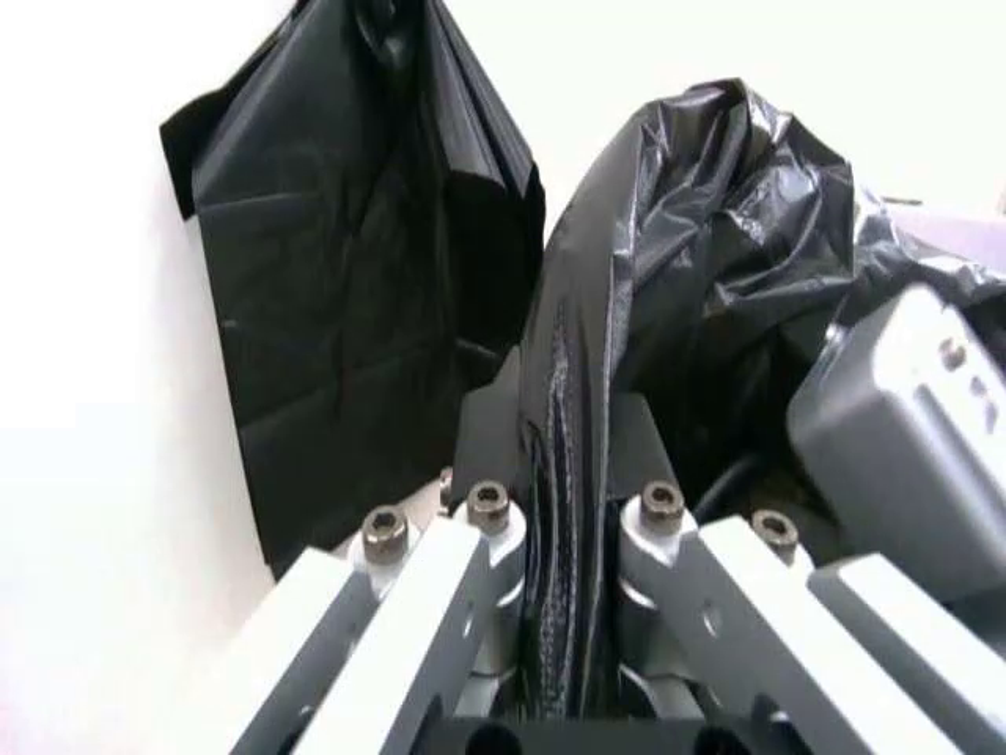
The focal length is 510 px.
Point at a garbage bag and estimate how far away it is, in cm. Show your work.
Pixel: (357, 176)
Endpoints: (215, 305), (542, 225)
Apparent size = sqrt((542 - 215)**2 + (305 - 225)**2) = 337 px
Real size ~ 24.8 cm
Depth = focal length * real size / apparent size = 510 * 24.8 / 337 = 37.5 cm
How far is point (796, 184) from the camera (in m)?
0.145
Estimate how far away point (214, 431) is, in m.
0.411
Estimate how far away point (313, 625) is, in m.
0.072
